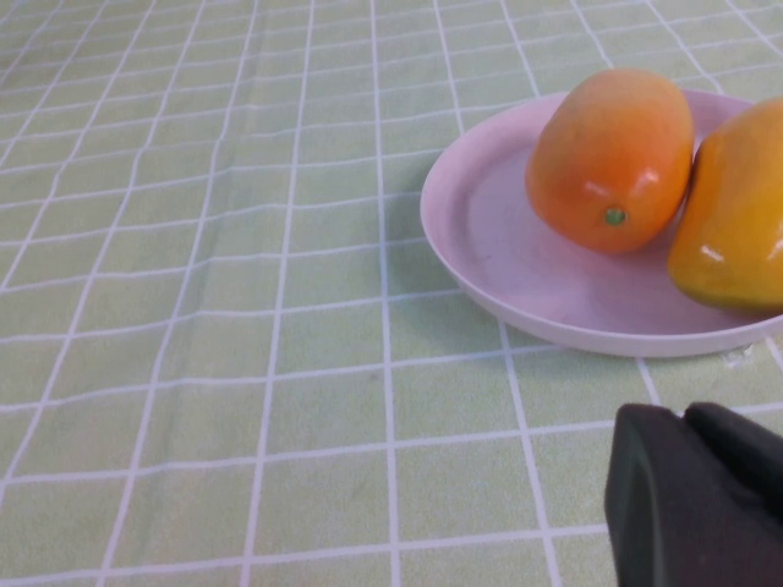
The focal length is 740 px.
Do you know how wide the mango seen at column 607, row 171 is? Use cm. 6.5 cm
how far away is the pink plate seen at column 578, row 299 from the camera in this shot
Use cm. 30.6 cm
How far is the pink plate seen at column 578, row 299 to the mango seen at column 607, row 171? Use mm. 56 mm
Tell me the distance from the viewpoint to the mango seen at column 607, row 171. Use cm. 27.5 cm
